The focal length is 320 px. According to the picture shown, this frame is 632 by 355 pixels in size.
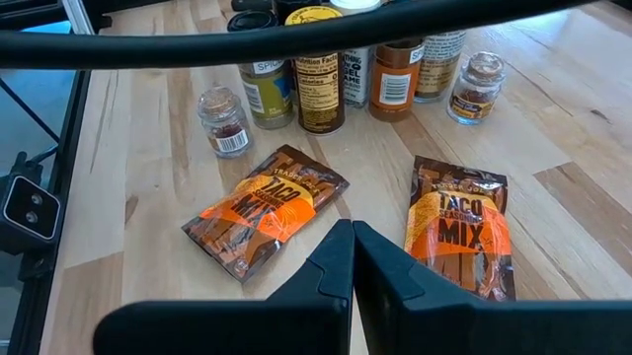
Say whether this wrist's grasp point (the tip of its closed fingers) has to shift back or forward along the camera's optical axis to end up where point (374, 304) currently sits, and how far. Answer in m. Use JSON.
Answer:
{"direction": "back", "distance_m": 0.035}

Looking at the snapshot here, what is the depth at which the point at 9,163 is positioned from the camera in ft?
1.043

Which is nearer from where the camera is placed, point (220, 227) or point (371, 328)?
point (371, 328)

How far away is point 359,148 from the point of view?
0.312 meters

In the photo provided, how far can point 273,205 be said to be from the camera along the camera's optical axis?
259mm

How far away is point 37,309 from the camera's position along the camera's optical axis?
0.760 feet

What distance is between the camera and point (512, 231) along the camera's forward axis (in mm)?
250

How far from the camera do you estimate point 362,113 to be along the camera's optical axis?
342 millimetres

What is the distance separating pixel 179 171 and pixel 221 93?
3.43 inches

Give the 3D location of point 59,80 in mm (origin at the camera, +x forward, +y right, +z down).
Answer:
(413, -343, -129)

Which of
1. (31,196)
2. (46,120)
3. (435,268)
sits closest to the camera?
(435,268)

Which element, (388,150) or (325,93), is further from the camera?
(388,150)

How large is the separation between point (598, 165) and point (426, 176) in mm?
158

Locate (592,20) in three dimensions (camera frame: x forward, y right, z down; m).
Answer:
(0.431, 0.366, -0.216)

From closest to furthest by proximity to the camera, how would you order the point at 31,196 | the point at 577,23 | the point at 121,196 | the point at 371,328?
the point at 371,328 → the point at 31,196 → the point at 121,196 → the point at 577,23

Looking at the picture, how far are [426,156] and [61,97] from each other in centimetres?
43.6

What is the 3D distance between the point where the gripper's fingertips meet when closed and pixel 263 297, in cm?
14.8

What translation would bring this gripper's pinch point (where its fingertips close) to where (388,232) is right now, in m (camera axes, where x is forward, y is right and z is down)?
(0.147, 0.043, 0.024)

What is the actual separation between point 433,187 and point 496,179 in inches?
2.30

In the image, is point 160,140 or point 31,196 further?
point 160,140

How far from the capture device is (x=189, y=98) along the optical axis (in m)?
0.375

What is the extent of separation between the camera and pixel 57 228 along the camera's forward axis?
0.866 ft

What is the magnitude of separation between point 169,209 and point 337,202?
0.485ft

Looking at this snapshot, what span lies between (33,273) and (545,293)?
38.0cm

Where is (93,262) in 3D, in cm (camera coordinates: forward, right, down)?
(25.3, -18.3, 6.7)

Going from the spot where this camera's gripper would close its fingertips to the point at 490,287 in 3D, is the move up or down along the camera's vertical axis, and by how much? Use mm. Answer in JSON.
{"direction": "down", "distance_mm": 53}

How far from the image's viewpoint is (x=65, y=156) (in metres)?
0.327
